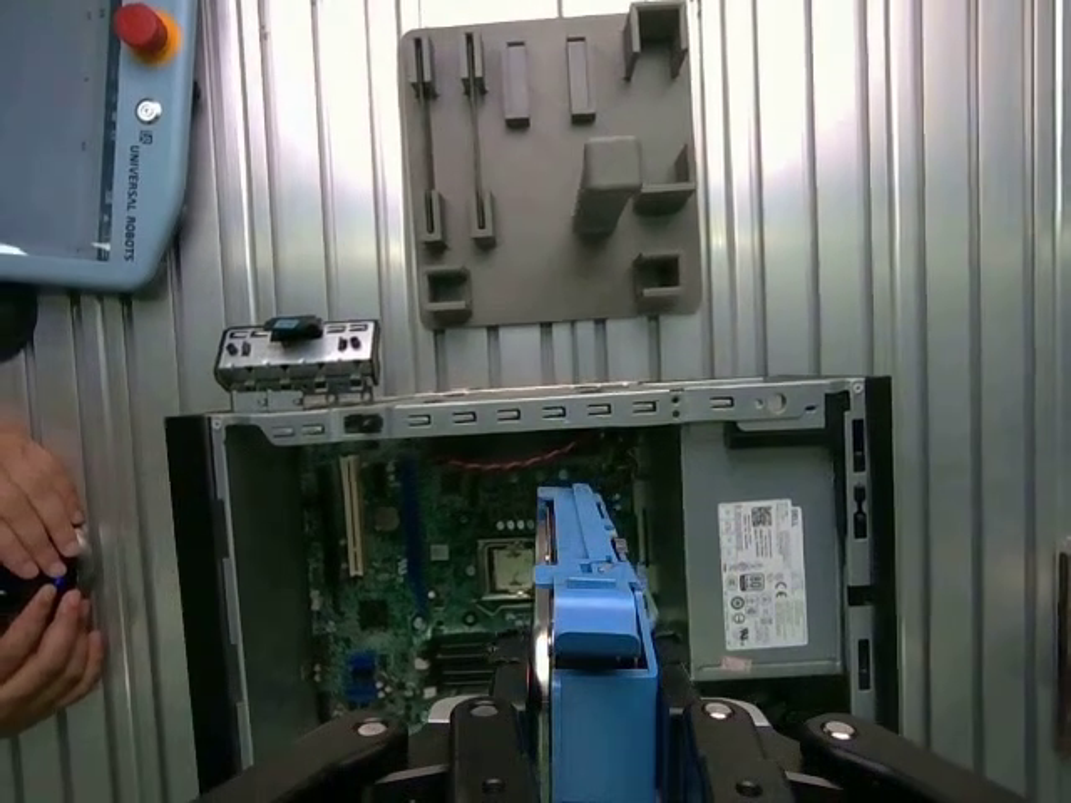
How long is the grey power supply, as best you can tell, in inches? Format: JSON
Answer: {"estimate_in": 4.7}
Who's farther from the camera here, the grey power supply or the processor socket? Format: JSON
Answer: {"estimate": "processor socket"}
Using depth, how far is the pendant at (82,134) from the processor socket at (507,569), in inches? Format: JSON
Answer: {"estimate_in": 16.9}
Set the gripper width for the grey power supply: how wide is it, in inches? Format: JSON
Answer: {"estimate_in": 3.0}
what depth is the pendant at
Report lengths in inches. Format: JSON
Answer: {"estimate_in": 18.1}
